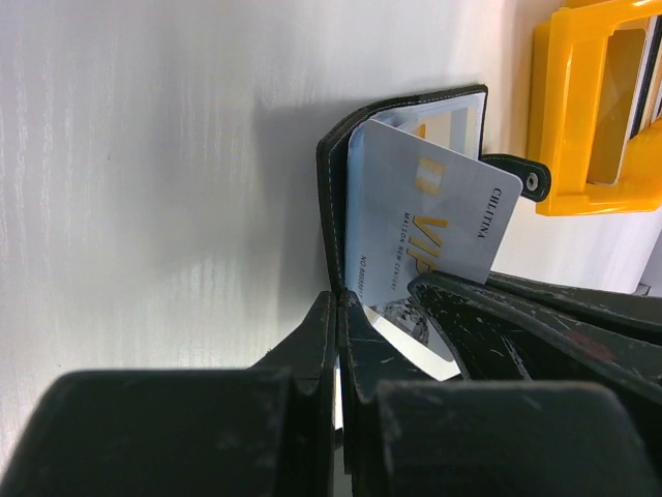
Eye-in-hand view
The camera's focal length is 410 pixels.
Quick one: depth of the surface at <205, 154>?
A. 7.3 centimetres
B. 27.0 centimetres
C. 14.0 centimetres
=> C
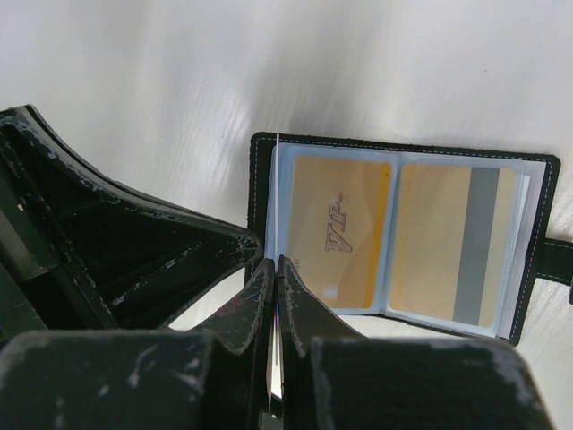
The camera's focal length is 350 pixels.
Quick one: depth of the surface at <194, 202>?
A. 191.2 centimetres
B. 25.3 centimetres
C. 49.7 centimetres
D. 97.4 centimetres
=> B
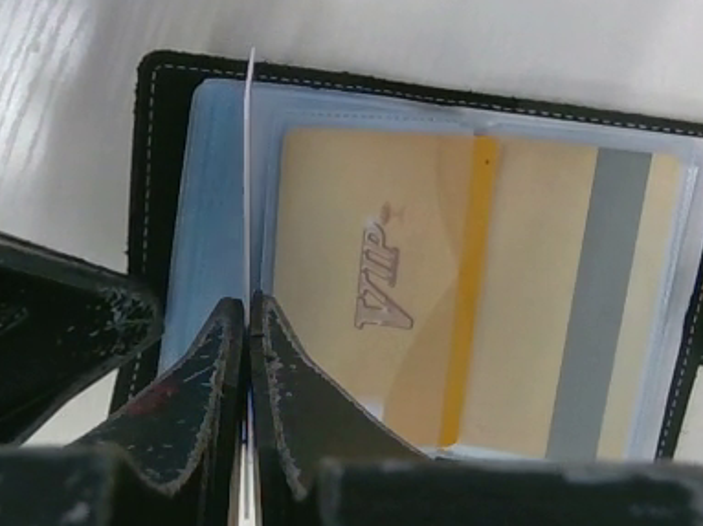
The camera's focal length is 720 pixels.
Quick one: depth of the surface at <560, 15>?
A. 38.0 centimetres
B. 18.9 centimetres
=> B
